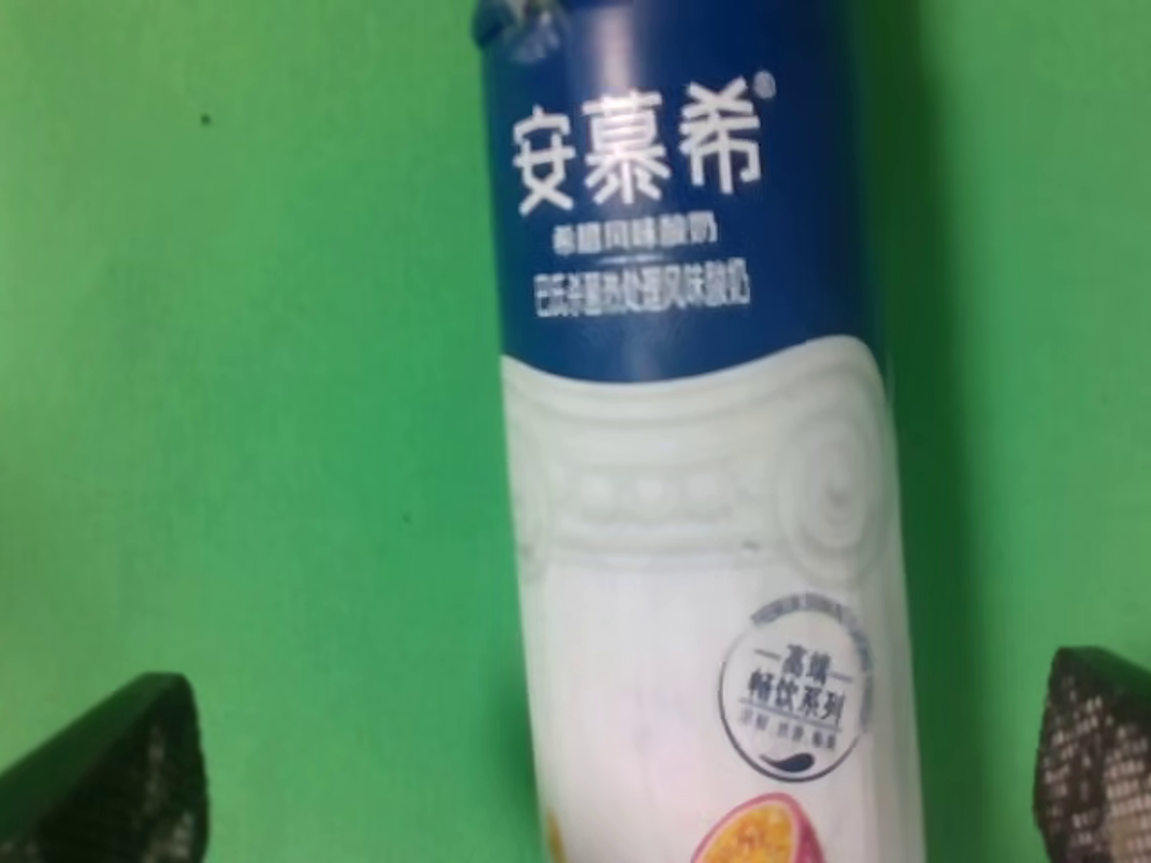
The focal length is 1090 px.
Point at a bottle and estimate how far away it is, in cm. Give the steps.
Location: (702, 450)
Opposite edges: (510, 447), (888, 416)
Span in the image = √((888 - 510)² + (447 - 416)²) = 379 px
Actual span ≈ 4.5 cm
Depth = focal length · actual span / span in the image = 1090 · 4.5 / 379 = 12.9 cm
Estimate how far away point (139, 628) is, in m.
0.177
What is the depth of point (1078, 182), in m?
0.158
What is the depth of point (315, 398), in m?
0.170
